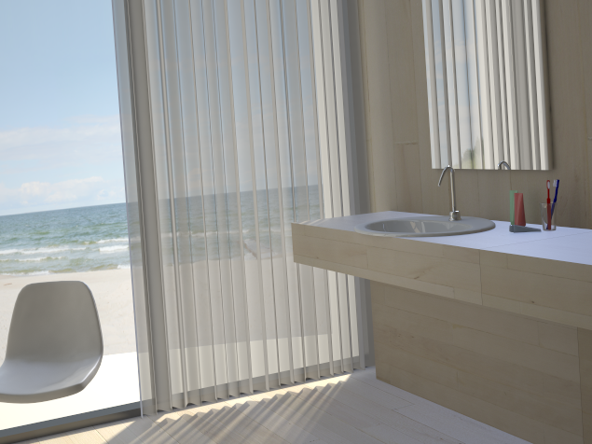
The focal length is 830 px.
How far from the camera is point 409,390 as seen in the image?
374cm

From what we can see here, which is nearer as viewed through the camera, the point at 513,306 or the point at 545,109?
the point at 513,306

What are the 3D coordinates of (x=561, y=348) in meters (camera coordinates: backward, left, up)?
(-2.93, -0.90, -0.43)

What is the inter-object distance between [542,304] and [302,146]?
1.59 m

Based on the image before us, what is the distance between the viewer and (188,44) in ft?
11.3

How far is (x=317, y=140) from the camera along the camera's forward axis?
3785mm

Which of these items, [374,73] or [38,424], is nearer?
[38,424]

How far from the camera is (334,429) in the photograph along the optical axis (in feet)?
10.9

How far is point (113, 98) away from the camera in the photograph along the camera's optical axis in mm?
13312

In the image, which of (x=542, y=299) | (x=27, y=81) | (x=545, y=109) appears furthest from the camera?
(x=27, y=81)

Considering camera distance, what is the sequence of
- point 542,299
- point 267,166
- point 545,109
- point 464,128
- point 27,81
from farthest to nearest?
point 27,81 > point 267,166 > point 464,128 > point 545,109 > point 542,299

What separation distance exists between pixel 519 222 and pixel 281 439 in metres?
1.22

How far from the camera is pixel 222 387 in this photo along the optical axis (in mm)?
3663

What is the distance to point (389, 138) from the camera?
3.87m

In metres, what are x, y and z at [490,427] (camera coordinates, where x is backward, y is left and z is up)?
(-3.28, -0.74, -0.78)

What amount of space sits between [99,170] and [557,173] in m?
11.2

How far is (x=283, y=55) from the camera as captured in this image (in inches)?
145

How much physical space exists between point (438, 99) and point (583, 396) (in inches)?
51.4

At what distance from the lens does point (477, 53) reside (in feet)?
10.7

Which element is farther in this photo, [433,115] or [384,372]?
[384,372]

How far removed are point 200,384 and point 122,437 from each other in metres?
0.44

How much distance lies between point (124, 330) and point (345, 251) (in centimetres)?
1097

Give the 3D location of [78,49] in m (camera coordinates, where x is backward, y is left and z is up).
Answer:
(-13.09, 3.54, 2.80)
